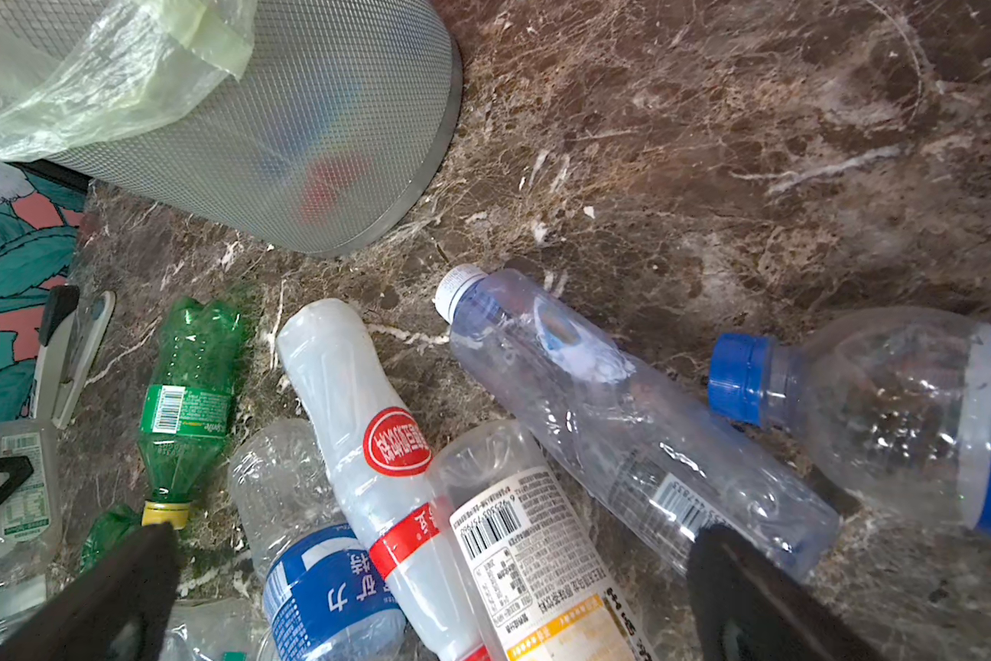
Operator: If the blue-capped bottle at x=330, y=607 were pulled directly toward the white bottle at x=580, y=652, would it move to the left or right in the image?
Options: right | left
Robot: right
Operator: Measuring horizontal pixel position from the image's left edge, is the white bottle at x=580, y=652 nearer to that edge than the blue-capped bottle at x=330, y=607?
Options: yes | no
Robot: no
